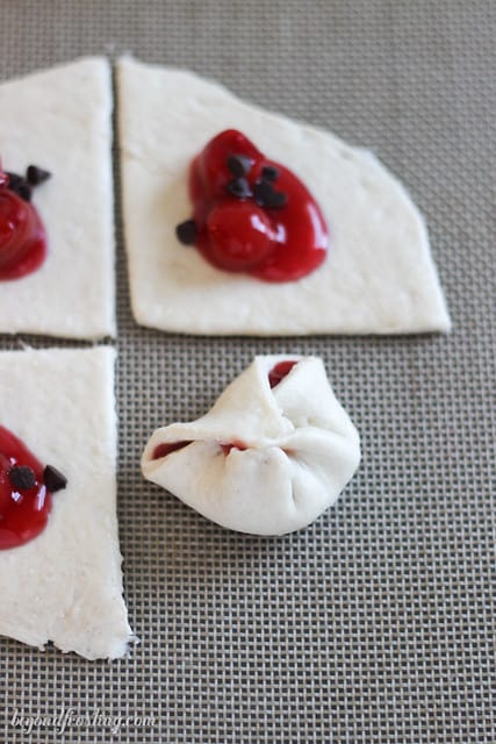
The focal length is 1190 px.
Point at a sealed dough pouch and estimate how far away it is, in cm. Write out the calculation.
Position in the image: (260, 450)
Edges: (160, 485), (349, 417)
Size in pixels = sqrt((349 - 160)^2 + (485 - 417)^2) = 201 px
Real size: about 4.9 cm
Distance = focal length * real size / size in pixels = 1190 * 4.9 / 201 = 29.0 cm
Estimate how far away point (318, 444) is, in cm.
28.7
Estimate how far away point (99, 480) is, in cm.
30.0
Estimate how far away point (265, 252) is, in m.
0.31
